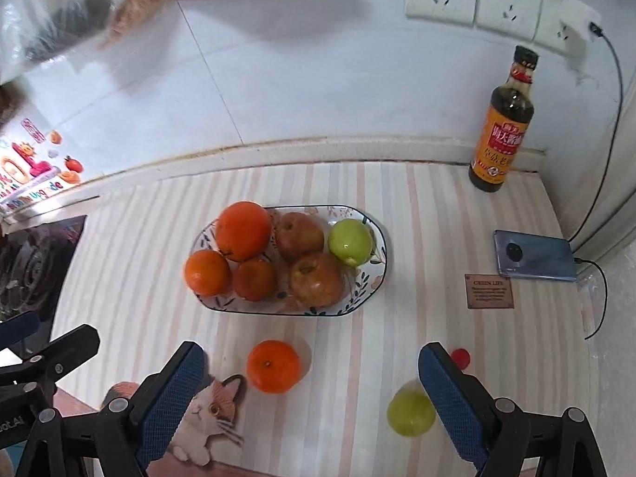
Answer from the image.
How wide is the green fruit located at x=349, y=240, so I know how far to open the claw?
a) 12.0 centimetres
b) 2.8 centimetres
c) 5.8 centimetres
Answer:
c) 5.8 centimetres
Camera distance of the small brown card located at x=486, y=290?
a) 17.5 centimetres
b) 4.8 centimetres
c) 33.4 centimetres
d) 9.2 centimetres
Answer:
c) 33.4 centimetres
